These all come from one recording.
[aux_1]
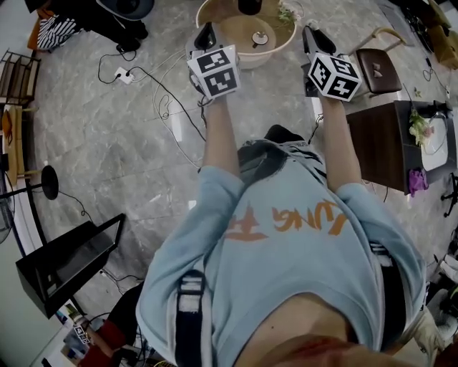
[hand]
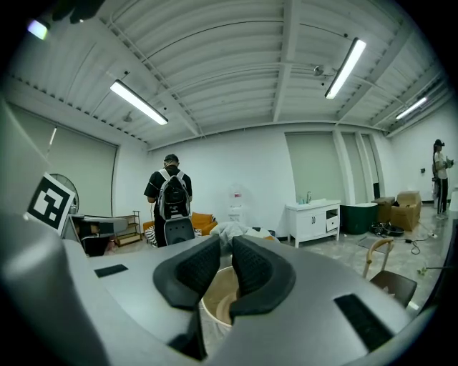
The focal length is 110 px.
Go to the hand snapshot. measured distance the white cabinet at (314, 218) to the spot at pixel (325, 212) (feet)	0.8
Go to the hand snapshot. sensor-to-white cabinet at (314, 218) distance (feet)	5.1
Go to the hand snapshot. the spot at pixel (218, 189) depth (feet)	8.1
